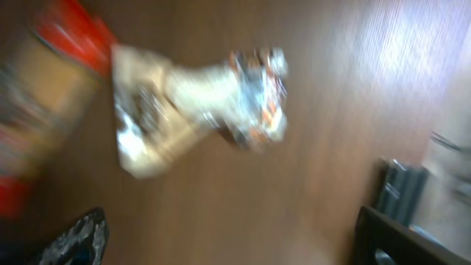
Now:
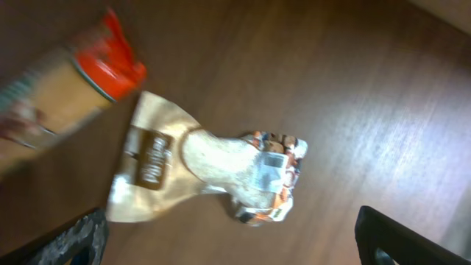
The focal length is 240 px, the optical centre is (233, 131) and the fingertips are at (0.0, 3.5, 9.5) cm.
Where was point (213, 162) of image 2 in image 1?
[197, 93]
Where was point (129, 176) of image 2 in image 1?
[131, 131]
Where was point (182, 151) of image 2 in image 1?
[166, 91]
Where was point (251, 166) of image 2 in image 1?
[233, 87]
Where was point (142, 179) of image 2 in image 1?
[143, 129]
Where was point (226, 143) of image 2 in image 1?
[204, 73]
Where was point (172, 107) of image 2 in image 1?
[143, 52]
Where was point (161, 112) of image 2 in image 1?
[135, 62]
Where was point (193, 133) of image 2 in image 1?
[170, 72]
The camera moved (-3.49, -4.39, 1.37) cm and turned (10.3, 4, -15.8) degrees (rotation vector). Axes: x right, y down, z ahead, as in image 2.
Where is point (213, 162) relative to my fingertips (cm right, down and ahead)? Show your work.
Same point in image 1: (197, 93)
Lens distortion: small
With the camera's turn undone = (197, 93) rotated by (-10.3, -4, 15.8) degrees = (186, 125)
Parallax in y = 125 - 162 = -37 px
Pixels from centre = 125 - 131 = -6 px
Depth = (focal length * move down - pixels from centre * move ahead) / parallax = (240 * (-4.39) - (-6) * 1.37) / (-37) = (-1053.6 - (-8.22)) / (-37) = -1045.38 / (-37) = 28.3 cm
Right of the camera = (x - centre x) * depth / focal length = (213 - 233) * 28.3 / 240 = -2.4 cm
Down from the camera = (y - centre y) * depth / focal length = (162 - 131) * 28.3 / 240 = 3.7 cm
From the fingertips = (right, down, depth) - fingertips = (-2.4, 3.7, 28.3) - (0.0, 3.5, 9.5) = (-2.4, 0.2, 18.8) cm
Is that point where the fingertips would close? no
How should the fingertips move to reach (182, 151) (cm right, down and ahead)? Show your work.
Same point in image 1: (166, 91)
Lens distortion: small
With the camera's turn undone = (166, 91) rotated by (-10.3, -4, 15.8) degrees = (157, 115)
Parallax in y = 115 - 151 = -36 px
Pixels from centre = 115 - 131 = -16 px
Depth = (focal length * move down - pixels from centre * move ahead) / parallax = (240 * (-4.39) - (-16) * 1.37) / (-36) = (-1053.6 - (-21.92)) / (-36) = -1031.68 / (-36) = 28.7 cm
Right of the camera = (x - centre x) * depth / focal length = (182 - 233) * 28.7 / 240 = -6.1 cm
Down from the camera = (y - centre y) * depth / focal length = (151 - 131) * 28.7 / 240 = 2.4 cm
From the fingertips = (right, down, depth) - fingertips = (-6.1, 2.4, 28.7) - (0.0, 3.5, 9.5) = (-6.1, -1.1, 19.2) cm
Is that point where the fingertips would close? no
